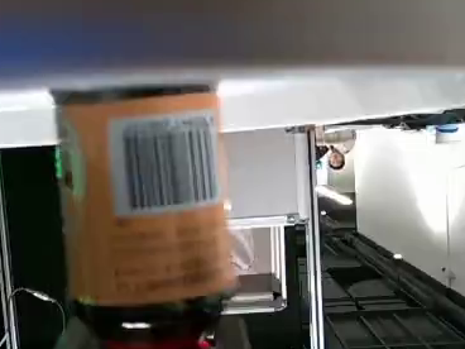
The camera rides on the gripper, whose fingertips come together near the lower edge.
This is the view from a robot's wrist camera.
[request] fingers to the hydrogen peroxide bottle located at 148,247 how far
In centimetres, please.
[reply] I estimate 5.5 cm.
